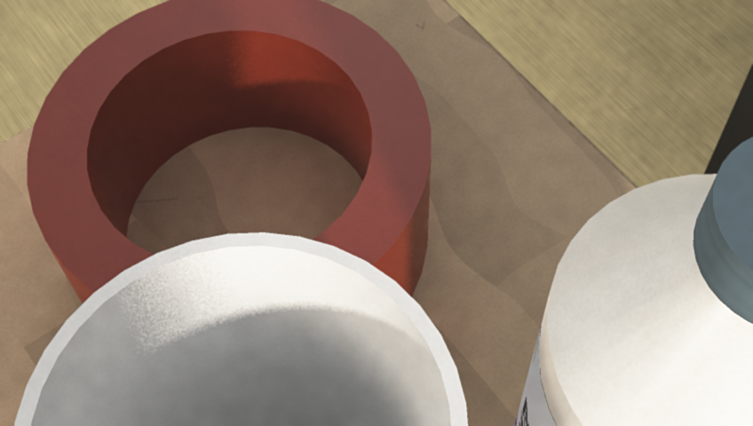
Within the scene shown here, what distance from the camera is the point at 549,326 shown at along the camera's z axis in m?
0.204

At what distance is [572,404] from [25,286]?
0.191 meters

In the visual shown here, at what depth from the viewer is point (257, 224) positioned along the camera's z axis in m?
0.335

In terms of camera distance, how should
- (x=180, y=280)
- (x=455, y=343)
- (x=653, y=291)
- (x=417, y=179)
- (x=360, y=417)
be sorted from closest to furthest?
(x=653, y=291)
(x=180, y=280)
(x=360, y=417)
(x=417, y=179)
(x=455, y=343)

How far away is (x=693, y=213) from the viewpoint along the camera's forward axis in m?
0.187

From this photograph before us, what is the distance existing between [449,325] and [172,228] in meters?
0.090

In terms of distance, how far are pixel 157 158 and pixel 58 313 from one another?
0.057 m

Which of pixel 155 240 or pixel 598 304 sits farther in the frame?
pixel 155 240

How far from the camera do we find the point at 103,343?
215mm

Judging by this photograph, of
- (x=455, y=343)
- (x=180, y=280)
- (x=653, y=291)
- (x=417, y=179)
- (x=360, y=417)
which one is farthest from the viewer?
(x=455, y=343)

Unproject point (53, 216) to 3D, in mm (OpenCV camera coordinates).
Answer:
(-83, 1, 282)

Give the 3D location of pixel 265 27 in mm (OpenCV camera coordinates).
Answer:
(-31, -53, 312)

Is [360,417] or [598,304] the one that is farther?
[360,417]

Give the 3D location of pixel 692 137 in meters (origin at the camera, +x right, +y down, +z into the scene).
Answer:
(0.316, -0.076, 1.099)

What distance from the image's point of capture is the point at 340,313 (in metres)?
0.226

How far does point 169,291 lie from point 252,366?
4.0 cm

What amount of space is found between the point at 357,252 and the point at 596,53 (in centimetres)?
92.8

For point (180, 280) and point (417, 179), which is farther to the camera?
point (417, 179)

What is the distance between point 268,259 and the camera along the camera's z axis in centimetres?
21.8

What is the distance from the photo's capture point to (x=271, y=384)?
0.259 metres

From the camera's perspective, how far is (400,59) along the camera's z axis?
0.305 m

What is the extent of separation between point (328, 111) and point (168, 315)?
0.398 feet

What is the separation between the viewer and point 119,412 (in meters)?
0.230
